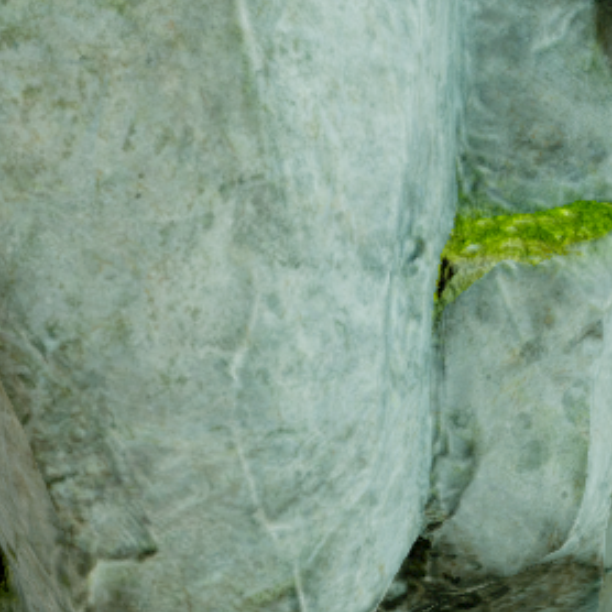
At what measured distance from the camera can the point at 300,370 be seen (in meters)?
1.76

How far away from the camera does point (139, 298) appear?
1.65 meters

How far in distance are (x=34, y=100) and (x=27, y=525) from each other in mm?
1121

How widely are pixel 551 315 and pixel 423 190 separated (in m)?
0.64

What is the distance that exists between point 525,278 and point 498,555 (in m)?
1.02

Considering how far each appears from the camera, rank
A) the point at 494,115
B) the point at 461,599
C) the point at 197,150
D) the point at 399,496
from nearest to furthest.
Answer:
1. the point at 197,150
2. the point at 399,496
3. the point at 494,115
4. the point at 461,599

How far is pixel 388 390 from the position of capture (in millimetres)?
2056

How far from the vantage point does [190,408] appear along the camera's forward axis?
1.71m

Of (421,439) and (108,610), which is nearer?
(108,610)

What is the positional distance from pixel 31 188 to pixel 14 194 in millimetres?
43

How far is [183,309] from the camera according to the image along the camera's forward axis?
1.66 m

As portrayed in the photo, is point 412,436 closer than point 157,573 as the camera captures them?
No

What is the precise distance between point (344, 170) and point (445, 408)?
1026 millimetres

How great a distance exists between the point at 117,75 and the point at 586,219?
5.91 feet

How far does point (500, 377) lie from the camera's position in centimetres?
244

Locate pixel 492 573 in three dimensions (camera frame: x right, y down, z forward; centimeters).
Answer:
(69, 99, 257)

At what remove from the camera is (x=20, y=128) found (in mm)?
1590

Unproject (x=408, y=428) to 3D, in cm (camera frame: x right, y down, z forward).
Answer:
(33, 39, 225)

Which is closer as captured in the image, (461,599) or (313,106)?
(313,106)

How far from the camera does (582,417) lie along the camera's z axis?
2558 millimetres

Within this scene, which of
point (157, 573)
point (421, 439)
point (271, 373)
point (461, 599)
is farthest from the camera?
point (461, 599)

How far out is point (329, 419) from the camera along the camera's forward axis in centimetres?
184

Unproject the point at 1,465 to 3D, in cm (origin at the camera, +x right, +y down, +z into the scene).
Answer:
(-83, 43, 192)
